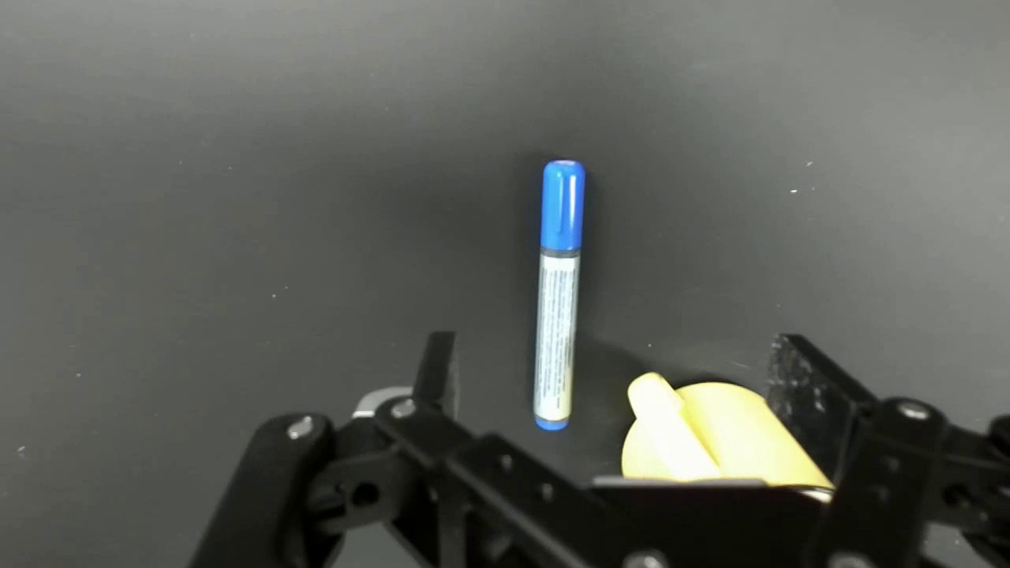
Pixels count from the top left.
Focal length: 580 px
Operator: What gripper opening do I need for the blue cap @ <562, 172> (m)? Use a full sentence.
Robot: Width-wise, the blue cap @ <562, 172> comes in at 0.017 m.
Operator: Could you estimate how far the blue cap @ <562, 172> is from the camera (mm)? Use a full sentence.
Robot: The estimated depth of the blue cap @ <562, 172> from the camera is 243 mm.
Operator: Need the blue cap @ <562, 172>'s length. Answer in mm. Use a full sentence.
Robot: Physically, the blue cap @ <562, 172> is about 38 mm in length.
